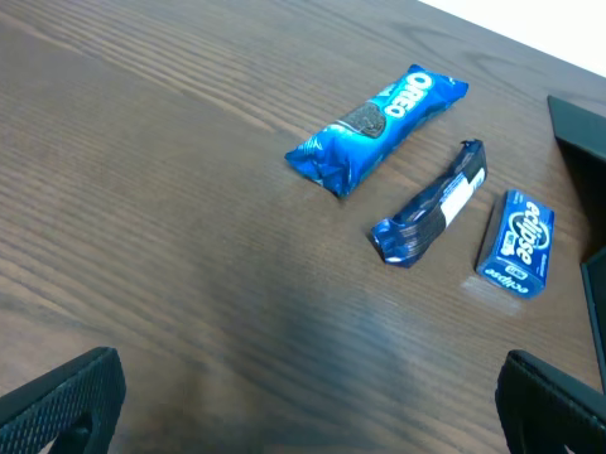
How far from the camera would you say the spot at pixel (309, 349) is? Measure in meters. Approx. 0.218 meters
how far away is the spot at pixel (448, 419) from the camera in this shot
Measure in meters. Approx. 0.213 meters
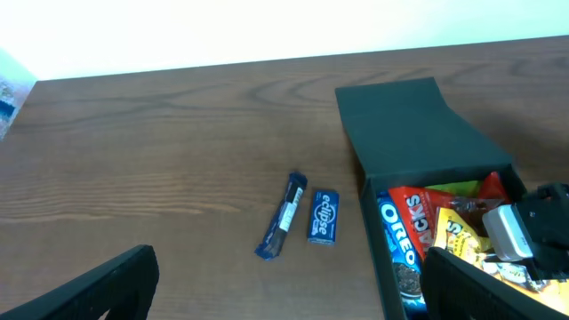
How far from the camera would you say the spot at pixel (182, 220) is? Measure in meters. Approx. 0.472 meters
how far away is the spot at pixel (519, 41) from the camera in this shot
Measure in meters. Approx. 0.611 meters
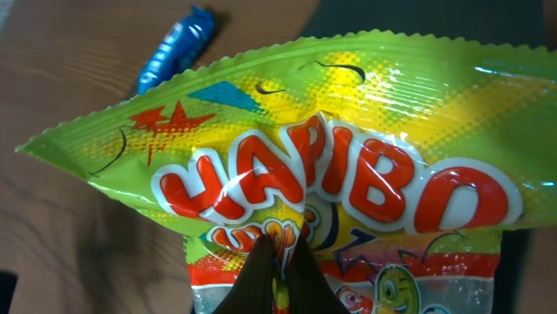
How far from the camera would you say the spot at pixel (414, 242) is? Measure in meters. Approx. 0.089 meters
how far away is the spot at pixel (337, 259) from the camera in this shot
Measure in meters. Approx. 0.091 meters
